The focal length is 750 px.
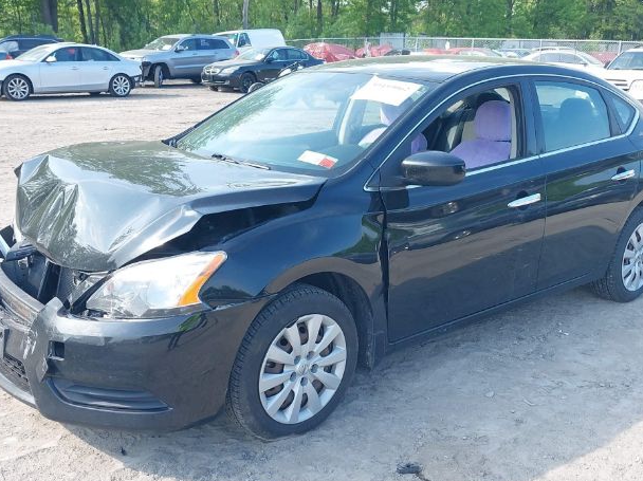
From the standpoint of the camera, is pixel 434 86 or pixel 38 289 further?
pixel 434 86

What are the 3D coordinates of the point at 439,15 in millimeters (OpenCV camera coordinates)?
(8266, -15763, 52935)

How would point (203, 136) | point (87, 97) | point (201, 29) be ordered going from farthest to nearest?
point (201, 29) > point (87, 97) > point (203, 136)

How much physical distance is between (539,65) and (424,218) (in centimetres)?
166

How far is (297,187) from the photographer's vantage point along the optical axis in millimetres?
3593

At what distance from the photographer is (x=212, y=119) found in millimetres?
5062

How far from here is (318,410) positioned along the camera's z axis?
3.66 meters

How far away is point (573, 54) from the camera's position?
23362 mm

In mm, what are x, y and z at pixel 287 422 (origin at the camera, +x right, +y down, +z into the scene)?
(-163, 866, 3546)

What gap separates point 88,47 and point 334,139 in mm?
18645

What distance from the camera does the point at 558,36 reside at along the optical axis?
54746mm

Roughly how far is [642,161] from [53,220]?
401 centimetres

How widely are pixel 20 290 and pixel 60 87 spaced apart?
1817 cm

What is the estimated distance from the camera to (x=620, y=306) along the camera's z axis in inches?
218

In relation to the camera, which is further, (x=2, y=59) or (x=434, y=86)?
(x=2, y=59)

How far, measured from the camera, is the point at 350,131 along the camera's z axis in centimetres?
419

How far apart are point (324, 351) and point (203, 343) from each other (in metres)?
0.70

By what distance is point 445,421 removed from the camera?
3832mm

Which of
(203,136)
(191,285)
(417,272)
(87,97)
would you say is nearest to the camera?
(191,285)

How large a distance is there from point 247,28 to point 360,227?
145ft

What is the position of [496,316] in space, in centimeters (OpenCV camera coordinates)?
(111, 49, 475)

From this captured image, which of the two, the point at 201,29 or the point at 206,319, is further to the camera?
the point at 201,29

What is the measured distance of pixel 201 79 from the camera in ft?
84.0
